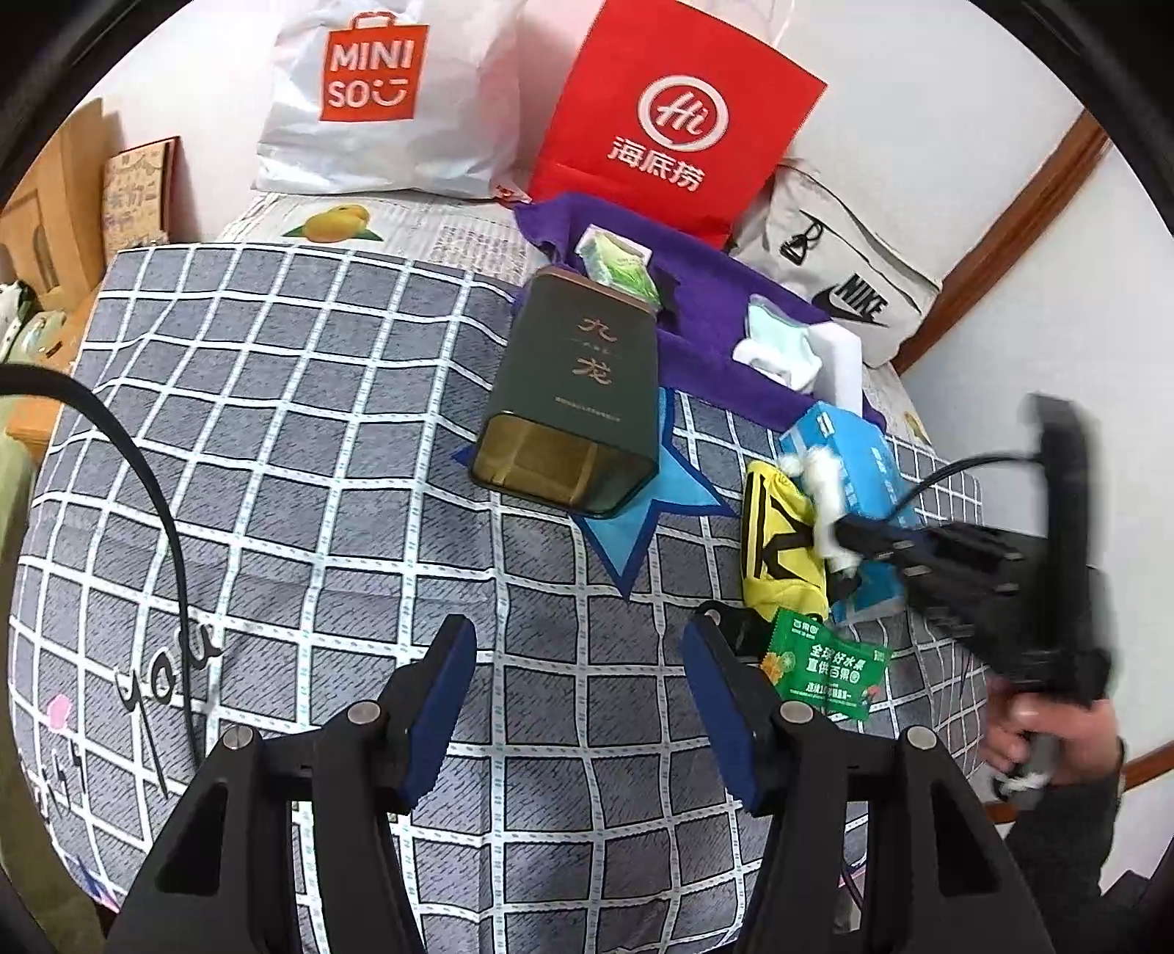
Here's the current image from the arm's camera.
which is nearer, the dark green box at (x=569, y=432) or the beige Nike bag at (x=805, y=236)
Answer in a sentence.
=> Of the dark green box at (x=569, y=432) and the beige Nike bag at (x=805, y=236), nearest the camera position is the dark green box.
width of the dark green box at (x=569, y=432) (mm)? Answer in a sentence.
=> Side to side, the width of the dark green box at (x=569, y=432) is about 76 millimetres.
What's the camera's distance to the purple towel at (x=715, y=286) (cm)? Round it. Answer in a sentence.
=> The purple towel at (x=715, y=286) appears at a camera distance of 42 centimetres.
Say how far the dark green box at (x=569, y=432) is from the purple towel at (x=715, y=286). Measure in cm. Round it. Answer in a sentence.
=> The dark green box at (x=569, y=432) and the purple towel at (x=715, y=286) are 34 centimetres apart.
